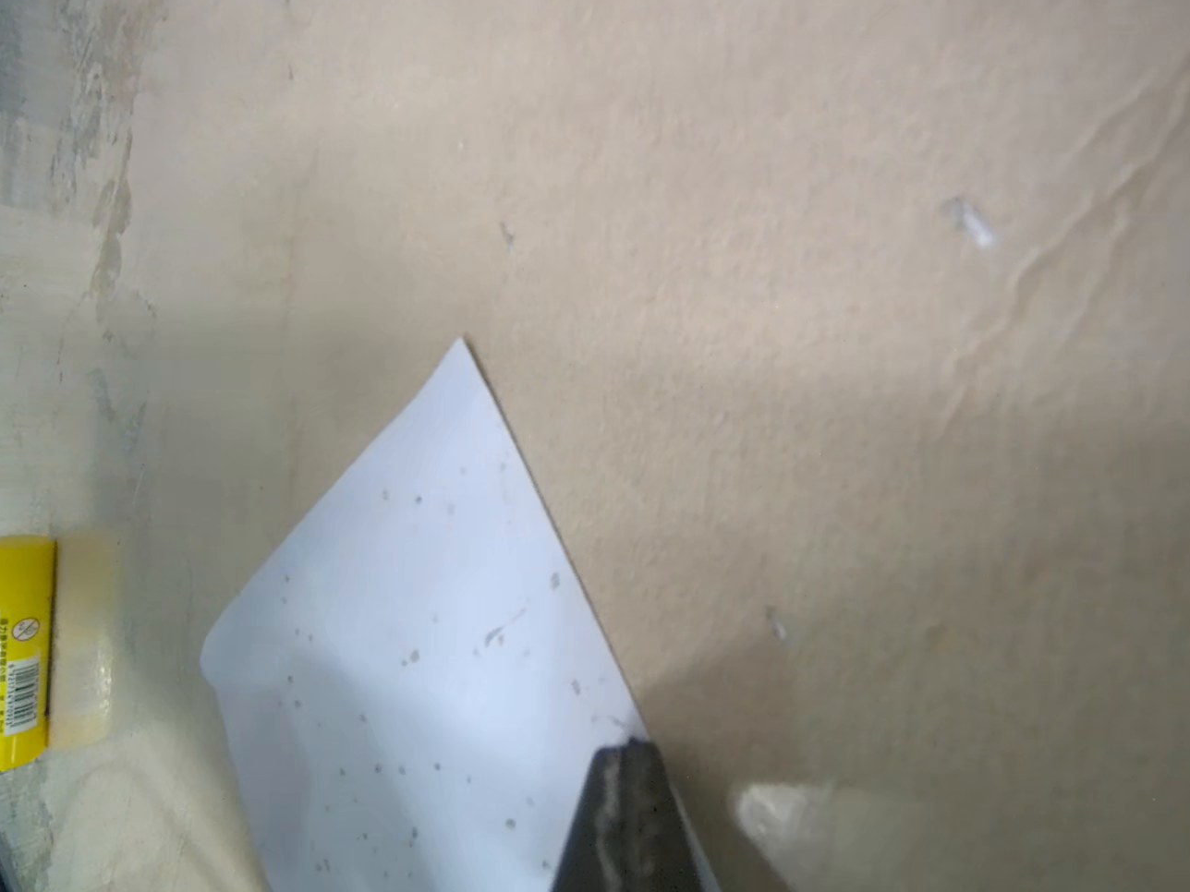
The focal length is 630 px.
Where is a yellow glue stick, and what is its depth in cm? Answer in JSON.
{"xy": [16, 562], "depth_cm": 28.2}
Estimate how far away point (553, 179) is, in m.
0.111
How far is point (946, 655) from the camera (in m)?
0.074
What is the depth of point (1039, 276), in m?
0.069
